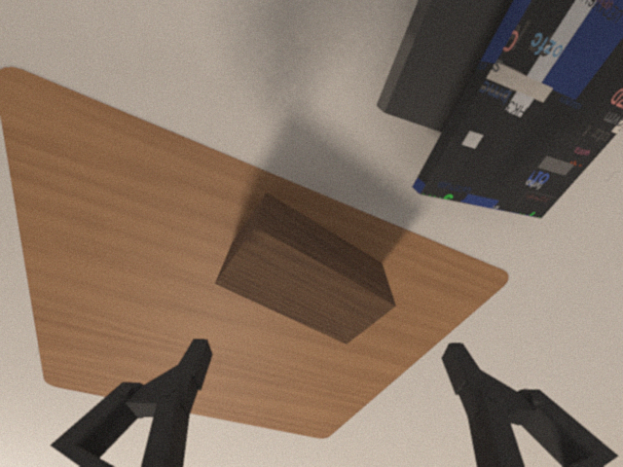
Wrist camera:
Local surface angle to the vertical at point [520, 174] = 77 deg
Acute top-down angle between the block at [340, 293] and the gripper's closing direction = 35 deg
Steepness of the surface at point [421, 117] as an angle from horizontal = 0 deg
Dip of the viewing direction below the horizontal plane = 56 deg
